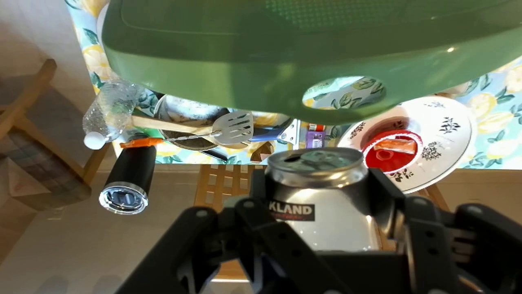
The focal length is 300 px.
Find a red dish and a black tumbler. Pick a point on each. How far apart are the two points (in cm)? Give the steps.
Red dish: at (390, 160), depth ≈ 75.7 cm
Black tumbler: at (124, 200), depth ≈ 61.5 cm
Difference across the image ≈ 61.2 cm
Depth difference = 75.7 - 61.5 = 14.2 cm
Straight-line distance = √(difference across the image² + depth difference²) = √(61.2² + 14.2²) = 62.8 cm
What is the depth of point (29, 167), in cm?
116.5
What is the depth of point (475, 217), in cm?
11.1
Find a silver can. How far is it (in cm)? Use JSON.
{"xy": [318, 177], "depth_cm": 13.9}
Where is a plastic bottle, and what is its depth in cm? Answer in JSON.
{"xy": [109, 111], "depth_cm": 52.3}
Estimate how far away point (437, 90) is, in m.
0.168
